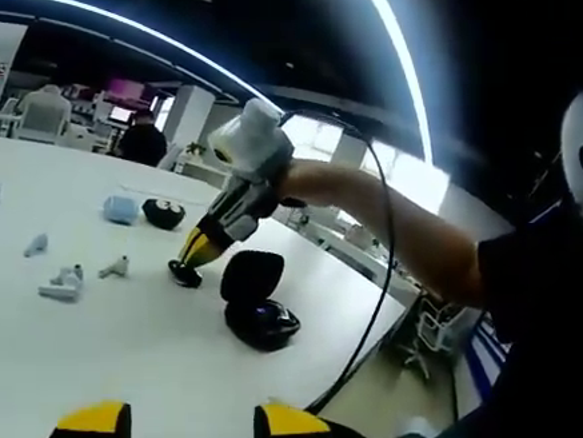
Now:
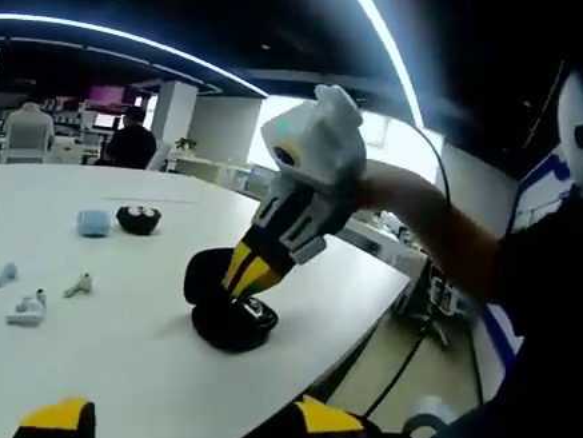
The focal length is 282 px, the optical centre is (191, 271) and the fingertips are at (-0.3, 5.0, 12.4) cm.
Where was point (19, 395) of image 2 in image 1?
[52, 376]
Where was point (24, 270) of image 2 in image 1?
[53, 244]
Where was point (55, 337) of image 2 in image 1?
[90, 316]
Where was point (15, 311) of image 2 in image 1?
[50, 284]
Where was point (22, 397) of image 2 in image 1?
[55, 378]
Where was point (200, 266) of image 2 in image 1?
[240, 264]
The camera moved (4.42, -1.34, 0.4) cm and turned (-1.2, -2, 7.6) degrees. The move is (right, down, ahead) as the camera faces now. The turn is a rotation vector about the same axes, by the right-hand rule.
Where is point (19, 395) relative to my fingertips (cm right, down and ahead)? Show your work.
In image 1: (52, 376)
Lens distortion: too large to triangulate
Depth by eye ≈ 14.2 cm
Right of the camera ≈ -10.9 cm
Down from the camera ≈ 7.9 cm
Offset = (right, down, depth) - fingertips = (-10.9, 7.9, 14.2) - (-0.3, 5.0, 12.4) = (-10.6, 2.9, 1.8) cm
Between the fingers? no
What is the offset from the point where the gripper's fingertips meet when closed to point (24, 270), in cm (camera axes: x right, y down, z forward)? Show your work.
In image 1: (53, 244)
Lens distortion: too large to triangulate
Depth by eye ≈ 27.2 cm
Right of the camera ≈ -18.3 cm
Down from the camera ≈ -0.2 cm
Offset = (right, down, depth) - fingertips = (-18.3, -0.2, 27.2) - (-0.3, 5.0, 12.4) = (-18.0, -5.2, 14.8) cm
Between the fingers? no
